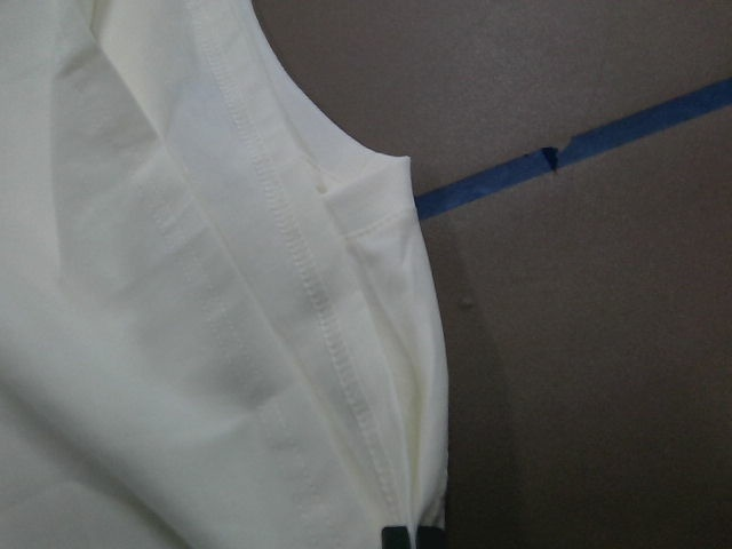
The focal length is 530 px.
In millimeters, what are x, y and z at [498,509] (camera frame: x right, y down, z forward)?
(40, 73, 163)

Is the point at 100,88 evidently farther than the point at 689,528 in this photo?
Yes

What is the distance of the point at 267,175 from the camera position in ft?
0.687

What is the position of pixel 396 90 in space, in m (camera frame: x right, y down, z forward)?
(0.012, -0.075, 0.218)

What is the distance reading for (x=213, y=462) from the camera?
0.590 feet

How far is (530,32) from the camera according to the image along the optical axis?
0.699 feet

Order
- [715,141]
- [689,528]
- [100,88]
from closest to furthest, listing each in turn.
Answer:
[689,528] < [715,141] < [100,88]

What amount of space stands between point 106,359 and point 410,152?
0.139 m

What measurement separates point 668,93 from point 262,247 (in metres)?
0.160

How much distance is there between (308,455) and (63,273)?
0.124 metres

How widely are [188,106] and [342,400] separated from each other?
0.149 metres

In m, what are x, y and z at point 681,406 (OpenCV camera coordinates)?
(0.096, 0.041, 0.161)

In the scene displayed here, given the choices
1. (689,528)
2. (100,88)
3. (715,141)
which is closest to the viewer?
(689,528)

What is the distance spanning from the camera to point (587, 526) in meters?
0.157

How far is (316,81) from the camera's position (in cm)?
22.9

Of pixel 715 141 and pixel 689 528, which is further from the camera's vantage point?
pixel 715 141

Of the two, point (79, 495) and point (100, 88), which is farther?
point (100, 88)

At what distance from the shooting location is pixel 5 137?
0.842 feet

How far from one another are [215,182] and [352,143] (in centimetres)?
5.7

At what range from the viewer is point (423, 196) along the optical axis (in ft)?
0.659

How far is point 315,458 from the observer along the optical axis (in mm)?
175

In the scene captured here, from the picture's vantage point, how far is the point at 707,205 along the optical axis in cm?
17.7

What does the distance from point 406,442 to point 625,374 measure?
0.073 metres
